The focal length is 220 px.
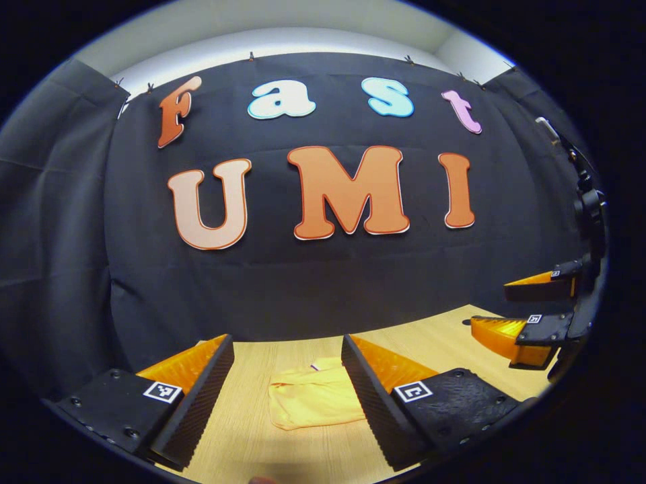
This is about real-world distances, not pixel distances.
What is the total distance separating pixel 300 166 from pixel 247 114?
0.310m

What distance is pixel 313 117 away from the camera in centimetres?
65.2

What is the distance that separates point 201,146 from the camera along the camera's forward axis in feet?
1.939

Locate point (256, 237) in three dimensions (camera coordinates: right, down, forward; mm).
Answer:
(-208, -16, 647)

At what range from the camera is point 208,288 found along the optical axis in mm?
630

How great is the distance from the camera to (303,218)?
663 millimetres

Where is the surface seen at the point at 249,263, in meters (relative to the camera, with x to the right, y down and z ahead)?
(-0.232, 0.079, 0.649)

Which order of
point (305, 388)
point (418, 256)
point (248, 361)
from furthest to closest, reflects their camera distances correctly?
point (418, 256)
point (248, 361)
point (305, 388)

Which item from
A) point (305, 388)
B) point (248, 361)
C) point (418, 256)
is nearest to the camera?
point (305, 388)

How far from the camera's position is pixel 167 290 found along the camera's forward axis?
592 mm

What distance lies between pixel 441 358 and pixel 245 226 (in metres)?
0.766

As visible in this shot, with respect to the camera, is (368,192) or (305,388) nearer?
(305,388)

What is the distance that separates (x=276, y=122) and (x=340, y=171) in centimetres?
30.0

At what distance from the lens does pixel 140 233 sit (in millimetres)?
563

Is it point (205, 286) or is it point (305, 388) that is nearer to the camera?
point (305, 388)

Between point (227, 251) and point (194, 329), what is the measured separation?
1.217ft

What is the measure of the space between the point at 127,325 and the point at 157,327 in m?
0.134

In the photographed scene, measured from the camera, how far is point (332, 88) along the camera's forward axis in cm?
65.2

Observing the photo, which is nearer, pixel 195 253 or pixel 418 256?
pixel 195 253

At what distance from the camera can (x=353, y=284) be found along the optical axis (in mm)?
715

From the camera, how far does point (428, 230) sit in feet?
2.353

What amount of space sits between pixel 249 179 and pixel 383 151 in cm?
46.9

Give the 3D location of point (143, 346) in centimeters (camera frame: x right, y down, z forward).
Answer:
(-65.5, 45.8, 50.6)
